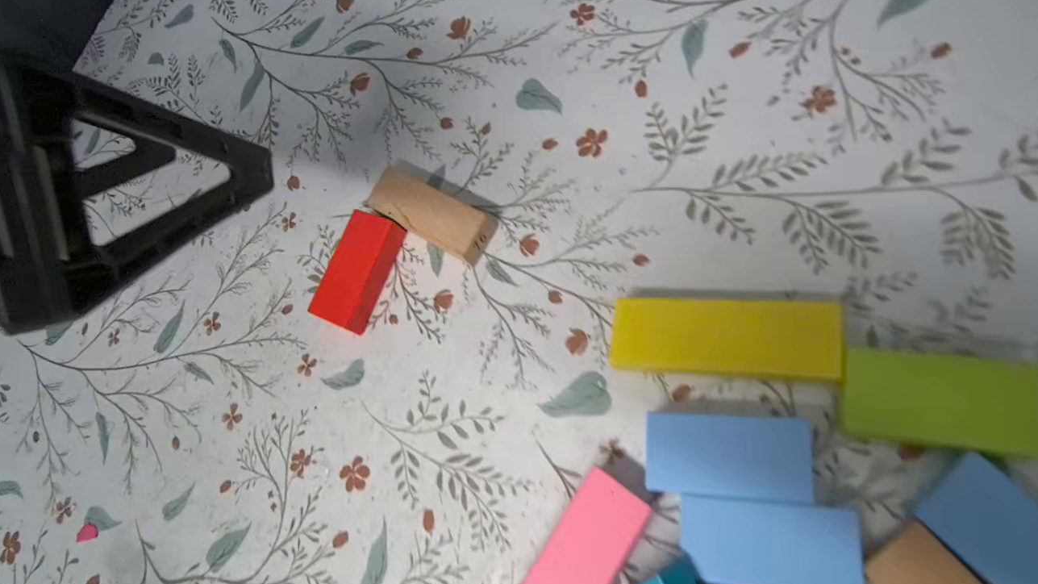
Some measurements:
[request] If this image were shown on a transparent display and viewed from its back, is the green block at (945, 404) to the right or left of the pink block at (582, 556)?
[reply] left
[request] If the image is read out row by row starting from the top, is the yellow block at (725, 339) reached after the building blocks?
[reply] no
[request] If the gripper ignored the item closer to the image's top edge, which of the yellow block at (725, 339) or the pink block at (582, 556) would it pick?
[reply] the pink block
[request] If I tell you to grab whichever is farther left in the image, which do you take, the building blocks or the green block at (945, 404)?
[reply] the building blocks
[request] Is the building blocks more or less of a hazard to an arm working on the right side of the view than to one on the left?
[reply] more
